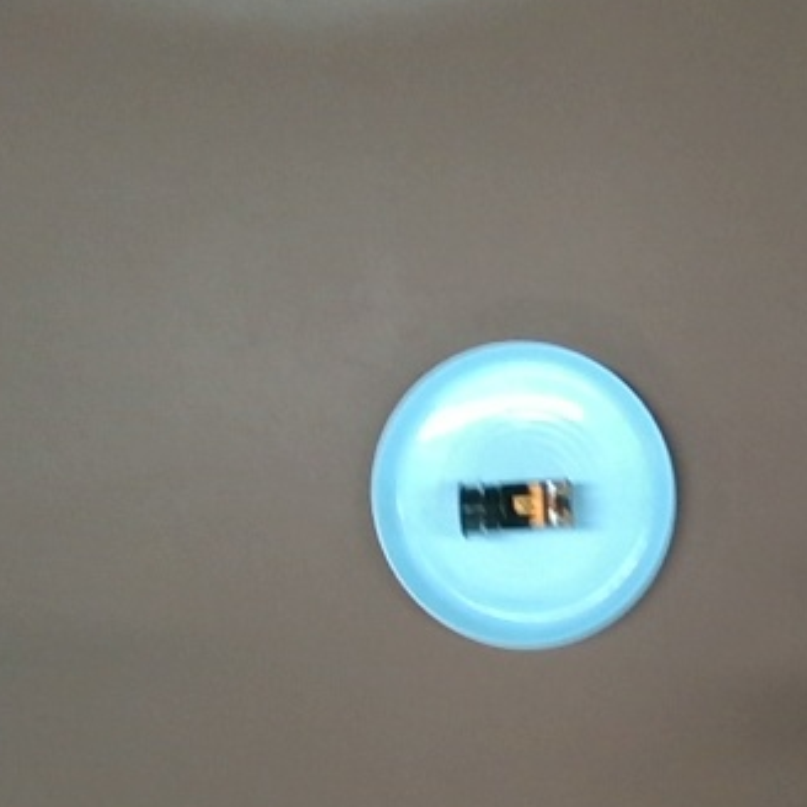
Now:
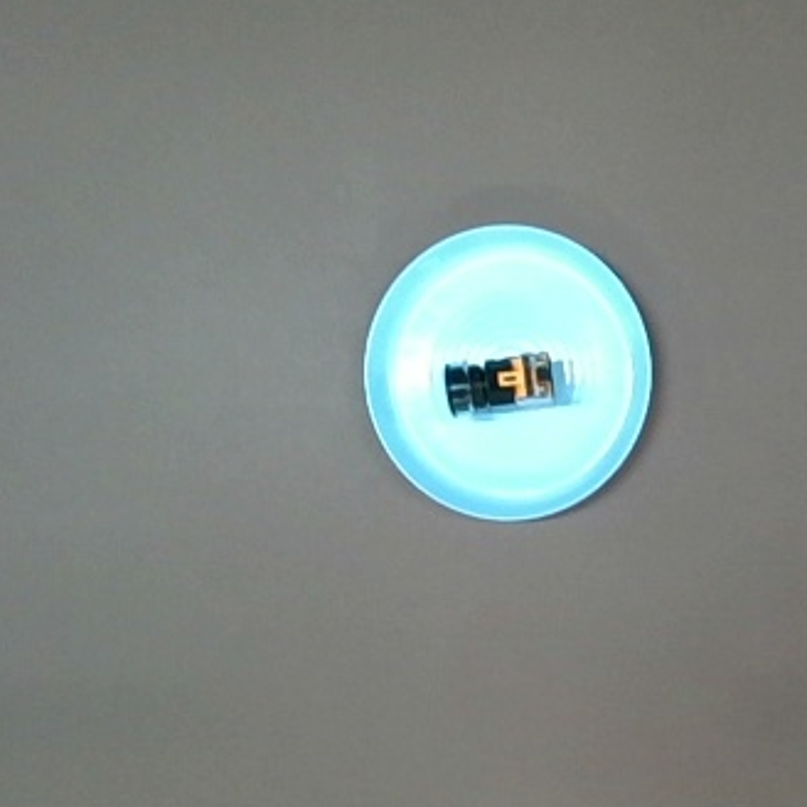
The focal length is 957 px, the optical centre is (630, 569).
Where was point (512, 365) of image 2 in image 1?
[530, 490]
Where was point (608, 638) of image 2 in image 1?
[610, 769]
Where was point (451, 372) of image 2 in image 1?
[465, 492]
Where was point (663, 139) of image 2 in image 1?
[699, 264]
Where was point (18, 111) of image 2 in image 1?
[23, 184]
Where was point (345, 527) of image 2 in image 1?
[341, 638]
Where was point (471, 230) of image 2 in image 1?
[495, 343]
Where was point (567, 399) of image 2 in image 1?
[584, 526]
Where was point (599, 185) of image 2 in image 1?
[630, 307]
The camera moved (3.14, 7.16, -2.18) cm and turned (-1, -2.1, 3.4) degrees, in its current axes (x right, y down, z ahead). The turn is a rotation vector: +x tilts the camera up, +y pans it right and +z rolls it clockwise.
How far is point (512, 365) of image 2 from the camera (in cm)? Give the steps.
Same point in image 1: (530, 490)
Lens distortion: small
With the camera's turn undone = (530, 490) rotated by (1, 2.1, -3.4) degrees = (560, 478)
Shift in y = 478 − 365 = 113 px
Pixels from centre = 478 − 569 = -91 px
Depth = (focal length × move down − pixels from centre × move ahead) / shift = (957 × 7.16 − (-91) × (-2.18)) / 113 = (6852.12 − 198.38) / 113 = 6653.74 / 113 = 58.9 cm
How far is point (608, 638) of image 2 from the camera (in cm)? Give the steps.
Same point in image 1: (610, 769)
Lens distortion: small
With the camera's turn undone = (610, 769) rotated by (1, 2.1, -3.4) degrees = (656, 751)
Shift in y = 751 − 638 = 113 px
Pixels from centre = 751 − 569 = 182 px
Depth = (focal length × move down − pixels from centre × move ahead) / shift = (957 × 7.16 − 182 × (-2.18)) / 113 = (6852.12 − (-396.76)) / 113 = 7248.88 / 113 = 64.1 cm
